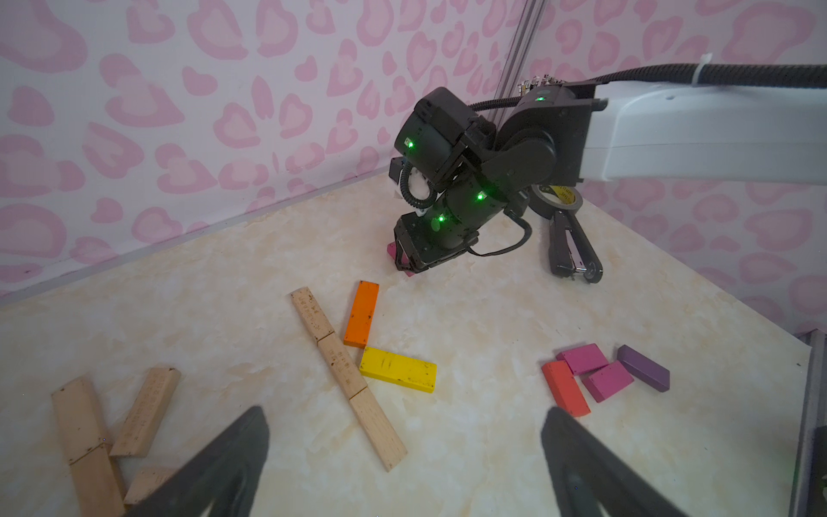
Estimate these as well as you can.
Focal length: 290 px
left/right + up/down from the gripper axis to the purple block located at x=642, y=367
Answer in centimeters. right: 31.9 centimeters, down: 21.1 centimeters
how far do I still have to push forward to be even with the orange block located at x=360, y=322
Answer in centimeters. roughly 23.6 centimeters
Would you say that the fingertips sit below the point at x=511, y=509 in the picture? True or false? false
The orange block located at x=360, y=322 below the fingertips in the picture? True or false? false
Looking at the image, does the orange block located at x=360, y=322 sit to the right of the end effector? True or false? false
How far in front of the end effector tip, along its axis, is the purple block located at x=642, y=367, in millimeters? roughly 221 millimeters
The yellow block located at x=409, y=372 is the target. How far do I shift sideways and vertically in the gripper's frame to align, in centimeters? right: 0.5 centimeters, down: 18.0 centimeters
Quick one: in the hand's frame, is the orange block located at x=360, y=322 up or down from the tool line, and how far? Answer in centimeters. down: 15.1 centimeters
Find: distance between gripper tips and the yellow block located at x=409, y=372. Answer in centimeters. roughly 25.8 centimeters
